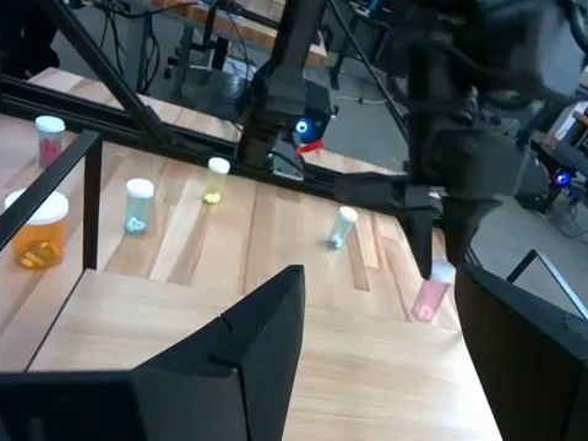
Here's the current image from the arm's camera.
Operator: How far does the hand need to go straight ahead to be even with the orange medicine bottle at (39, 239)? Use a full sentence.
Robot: The gripper's remaining advance to be level with the orange medicine bottle at (39, 239) is 234 millimeters.
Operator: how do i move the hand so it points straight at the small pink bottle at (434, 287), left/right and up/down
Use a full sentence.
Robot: In the plane normal to the approach direction, the tool must move to align with the small pink bottle at (434, 287) by 69 millimeters to the right and 142 millimeters down.
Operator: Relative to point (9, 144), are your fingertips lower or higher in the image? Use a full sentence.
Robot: In the image, the fingertips appear lower than point (9, 144).
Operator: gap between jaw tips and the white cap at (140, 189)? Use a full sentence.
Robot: From the end effector fingertips to the white cap at (140, 189) it is 403 millimeters.
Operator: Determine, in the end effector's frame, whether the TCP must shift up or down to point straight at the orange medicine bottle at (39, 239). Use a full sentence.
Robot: To aim directly at the orange medicine bottle at (39, 239), the end effector must shift, in its own frame, down.
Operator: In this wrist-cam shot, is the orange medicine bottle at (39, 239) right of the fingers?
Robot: no
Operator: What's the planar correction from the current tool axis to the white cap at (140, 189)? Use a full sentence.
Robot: To center the white cap at (140, 189) on the tool axis, the gripper moves 239 millimeters to the left and 67 millimeters down.
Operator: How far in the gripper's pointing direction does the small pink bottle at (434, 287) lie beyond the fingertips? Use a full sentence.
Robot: The approach depth from the fingertips to the small pink bottle at (434, 287) is about 240 millimeters.
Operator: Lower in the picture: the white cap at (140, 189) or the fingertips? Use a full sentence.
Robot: The fingertips are lower in the picture.
